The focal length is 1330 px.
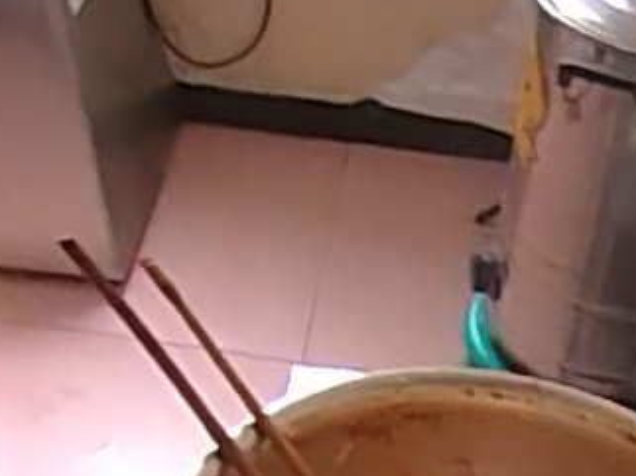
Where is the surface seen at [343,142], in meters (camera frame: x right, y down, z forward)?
(0.049, -0.181, 2.512)

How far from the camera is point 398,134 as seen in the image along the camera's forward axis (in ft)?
8.161

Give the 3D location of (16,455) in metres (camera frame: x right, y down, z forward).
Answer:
(-0.445, 0.321, 1.971)

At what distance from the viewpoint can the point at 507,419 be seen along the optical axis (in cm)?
87.3

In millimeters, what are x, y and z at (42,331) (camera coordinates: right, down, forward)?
(-429, 145, 2069)

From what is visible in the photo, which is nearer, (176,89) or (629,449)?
(629,449)

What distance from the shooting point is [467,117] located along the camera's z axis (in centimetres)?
246.5

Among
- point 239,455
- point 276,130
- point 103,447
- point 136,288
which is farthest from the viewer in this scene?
point 276,130

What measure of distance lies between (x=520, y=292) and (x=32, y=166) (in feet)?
3.595

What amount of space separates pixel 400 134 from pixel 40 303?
772mm

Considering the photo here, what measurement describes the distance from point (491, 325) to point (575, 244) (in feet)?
0.570

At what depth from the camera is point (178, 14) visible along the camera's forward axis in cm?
236.4

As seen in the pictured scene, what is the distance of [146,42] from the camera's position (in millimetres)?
2392

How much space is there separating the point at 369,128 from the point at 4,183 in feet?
2.277

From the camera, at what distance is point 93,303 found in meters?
2.093

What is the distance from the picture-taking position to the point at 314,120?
8.178ft

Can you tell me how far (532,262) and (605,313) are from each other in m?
0.087

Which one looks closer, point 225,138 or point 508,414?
point 508,414

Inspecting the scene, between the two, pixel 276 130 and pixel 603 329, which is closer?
pixel 603 329

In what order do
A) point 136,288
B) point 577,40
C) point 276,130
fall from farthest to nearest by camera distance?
point 276,130 → point 136,288 → point 577,40

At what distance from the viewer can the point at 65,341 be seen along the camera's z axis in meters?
2.060

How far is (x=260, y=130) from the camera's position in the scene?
249.8 centimetres

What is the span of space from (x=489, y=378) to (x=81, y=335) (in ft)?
4.258
